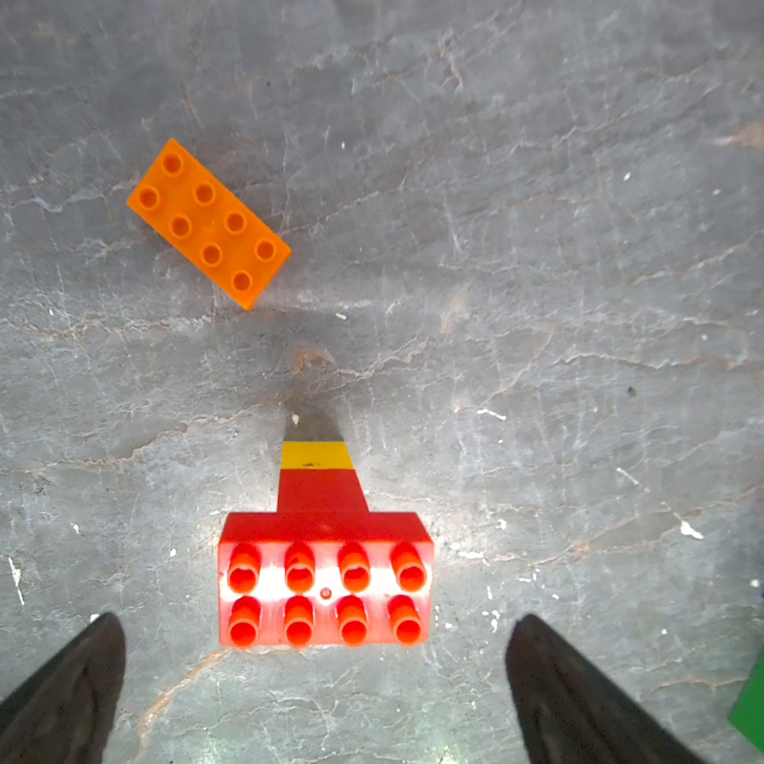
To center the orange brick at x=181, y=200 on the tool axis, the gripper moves 6 centimeters to the left and 7 centimeters up.
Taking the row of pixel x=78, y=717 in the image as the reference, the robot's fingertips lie above it.
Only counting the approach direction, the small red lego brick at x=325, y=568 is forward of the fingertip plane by 3 centimeters.
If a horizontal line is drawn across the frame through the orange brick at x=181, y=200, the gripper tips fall below it.
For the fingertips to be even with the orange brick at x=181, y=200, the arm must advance 13 centimeters.
